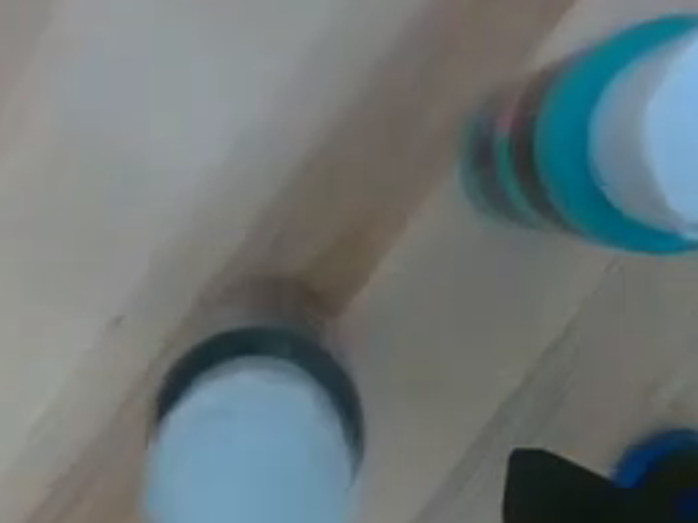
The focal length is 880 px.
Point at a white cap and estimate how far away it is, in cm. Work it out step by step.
Location: (249, 462)
Edge pixels: (149, 458), (353, 477)
Apparent span = √((353 - 149)² + (477 - 458)²) = 205 px
Actual span ≈ 2.6 cm
Depth = focal length × actual span / apparent span = 880 × 2.6 / 205 = 11.2 cm
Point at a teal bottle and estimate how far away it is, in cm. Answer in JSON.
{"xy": [696, 125], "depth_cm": 10.1}
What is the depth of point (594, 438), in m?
0.21
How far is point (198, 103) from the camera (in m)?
0.20
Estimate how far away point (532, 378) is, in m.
0.21
